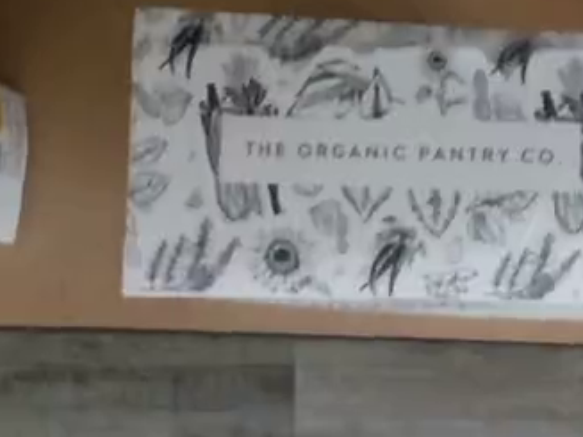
Question: What is the distance between the camera and the spot at (191, 54)?
Answer: It's roughly 23.5 cm from the lens.

Question: Estimate how far from the lens the spot at (455, 52) is.
Answer: It's roughly 22.3 cm from the lens.

Question: Which of the spot at (143, 122) and the spot at (91, 318) is the camera farther from?
Answer: The spot at (91, 318), by depth.

Question: Tell me which of the spot at (95, 49) and the spot at (396, 123) sits nearer to the lens.
Answer: The closer one is the spot at (396, 123).

